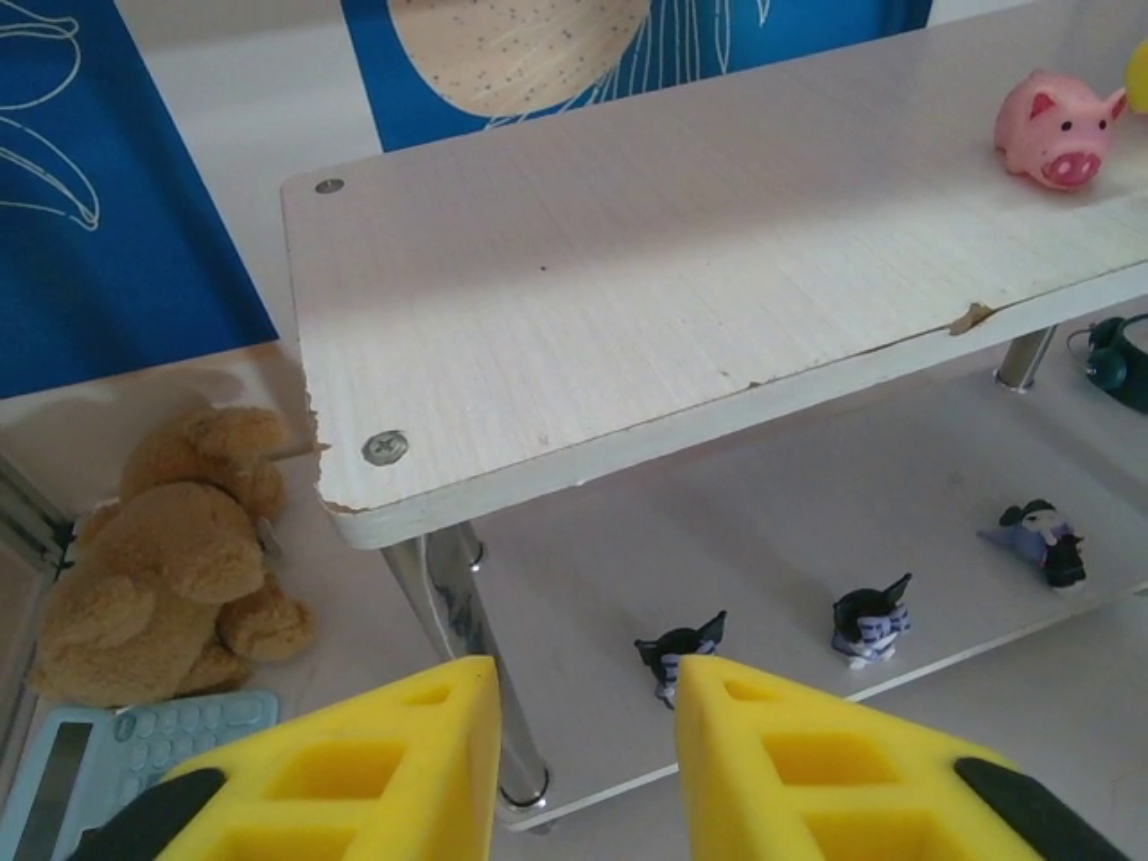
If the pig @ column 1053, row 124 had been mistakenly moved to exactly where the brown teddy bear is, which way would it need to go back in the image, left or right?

right

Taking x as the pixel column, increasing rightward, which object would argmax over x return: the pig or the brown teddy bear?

the pig

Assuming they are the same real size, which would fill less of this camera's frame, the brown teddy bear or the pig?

the brown teddy bear

